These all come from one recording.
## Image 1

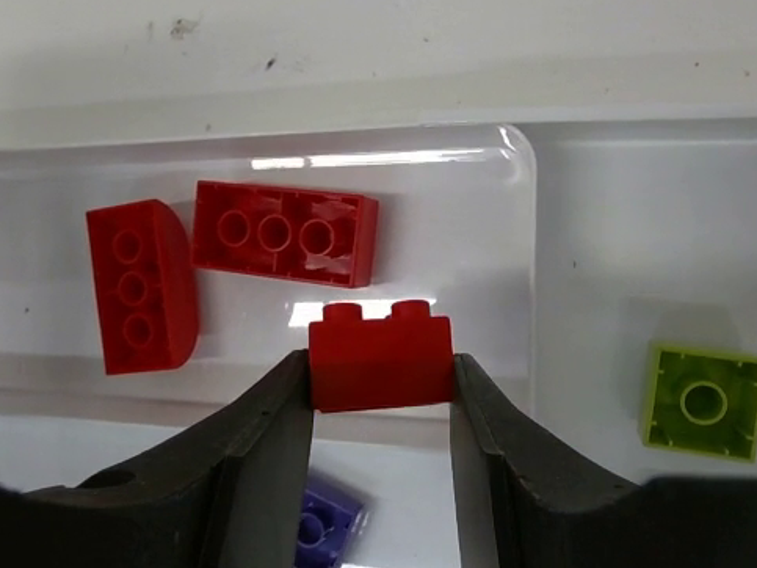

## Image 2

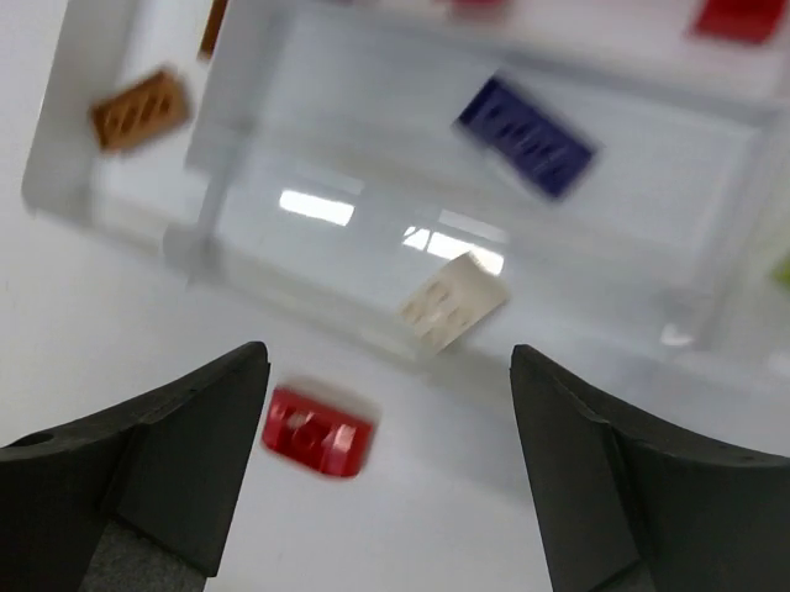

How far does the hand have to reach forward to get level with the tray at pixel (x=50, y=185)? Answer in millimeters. 165 millimetres
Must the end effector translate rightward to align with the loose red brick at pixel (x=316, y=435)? Nope
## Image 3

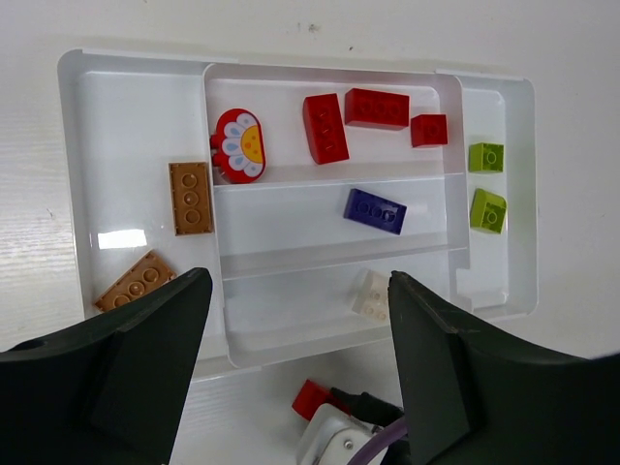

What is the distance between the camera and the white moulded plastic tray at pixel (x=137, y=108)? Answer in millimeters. 328 millimetres
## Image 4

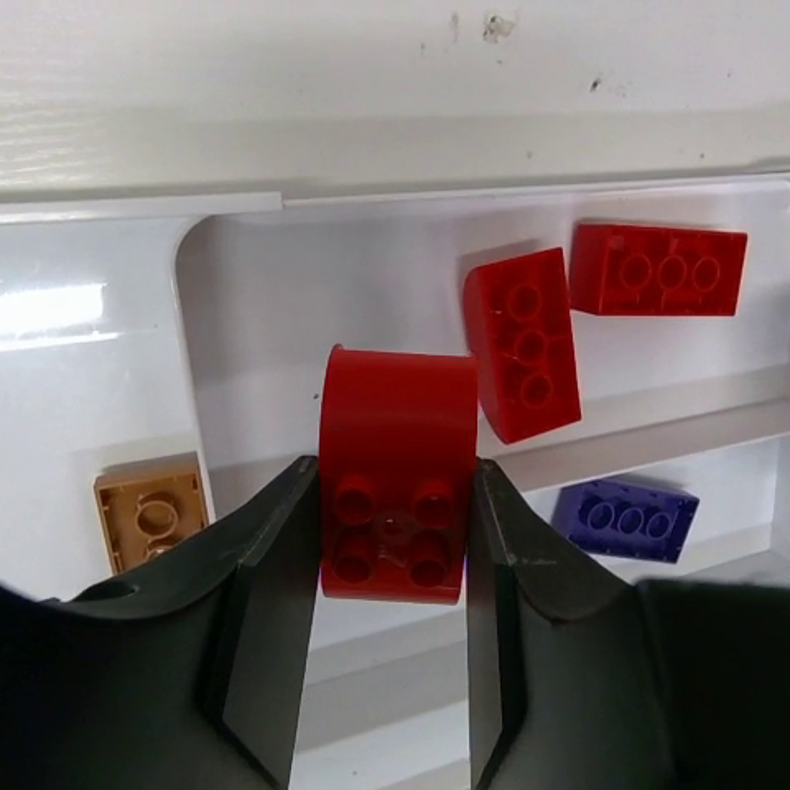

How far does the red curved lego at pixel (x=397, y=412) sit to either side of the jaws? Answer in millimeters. Right by 3 millimetres
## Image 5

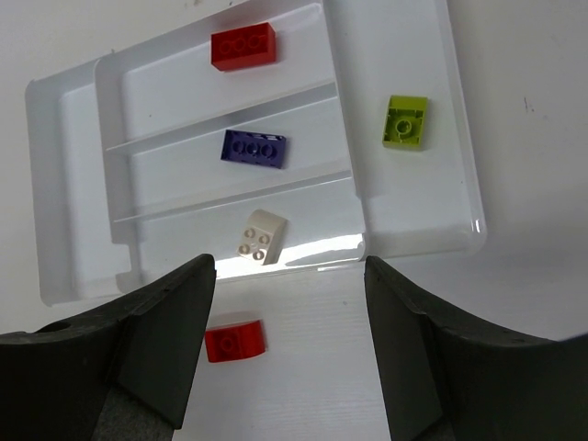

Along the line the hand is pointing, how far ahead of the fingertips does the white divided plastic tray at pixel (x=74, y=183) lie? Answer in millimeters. 236 millimetres
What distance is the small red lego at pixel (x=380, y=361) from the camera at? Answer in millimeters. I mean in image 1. 139 millimetres
